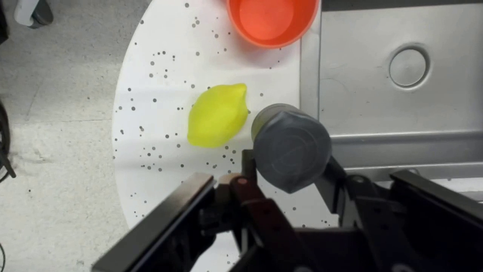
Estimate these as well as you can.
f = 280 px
Input: Which is safer from a crop that removes the bottom part of the photo, the orange cup or the yellow-green lemon?
[A] the yellow-green lemon
[B] the orange cup
Output: B
Input: If the items were listed from top to bottom as they appear in the image, would the yellow-green lemon come before the orange cup?
[A] yes
[B] no
Output: B
